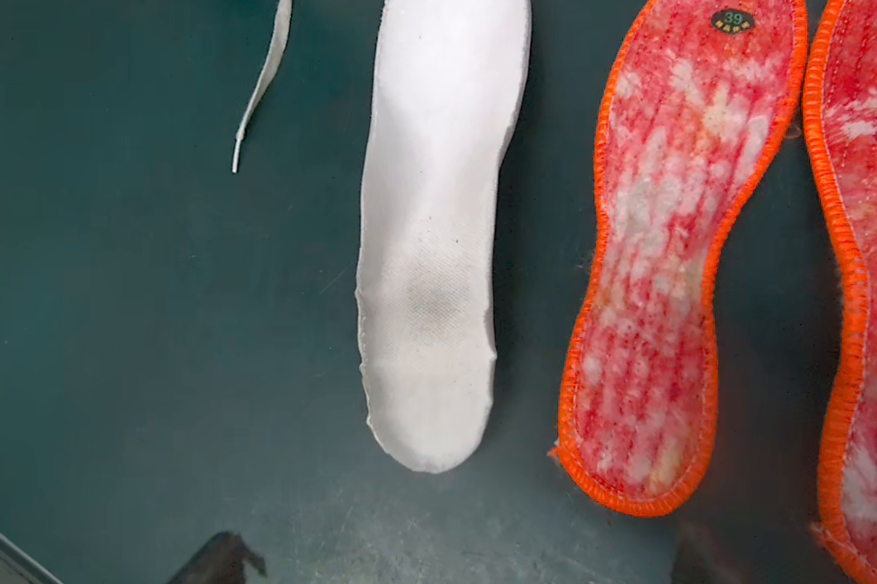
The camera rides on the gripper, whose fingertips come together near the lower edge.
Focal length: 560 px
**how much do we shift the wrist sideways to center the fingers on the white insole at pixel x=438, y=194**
Estimate: 10 mm left.

